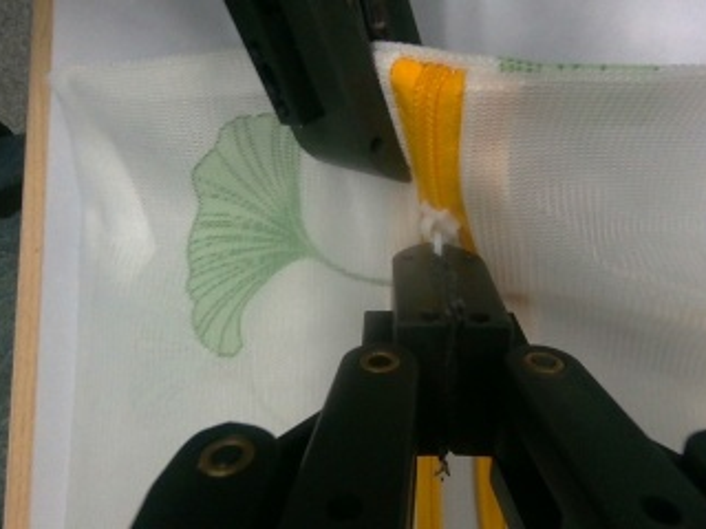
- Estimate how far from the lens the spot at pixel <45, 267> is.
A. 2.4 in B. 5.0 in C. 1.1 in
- B. 5.0 in
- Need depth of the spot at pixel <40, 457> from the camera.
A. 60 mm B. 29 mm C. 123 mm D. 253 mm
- C. 123 mm
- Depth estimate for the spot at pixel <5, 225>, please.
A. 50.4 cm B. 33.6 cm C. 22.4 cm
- C. 22.4 cm
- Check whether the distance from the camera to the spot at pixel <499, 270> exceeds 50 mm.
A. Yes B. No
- A. Yes
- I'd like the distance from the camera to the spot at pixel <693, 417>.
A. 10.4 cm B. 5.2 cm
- A. 10.4 cm
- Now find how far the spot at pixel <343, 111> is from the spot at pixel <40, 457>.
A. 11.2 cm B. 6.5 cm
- A. 11.2 cm
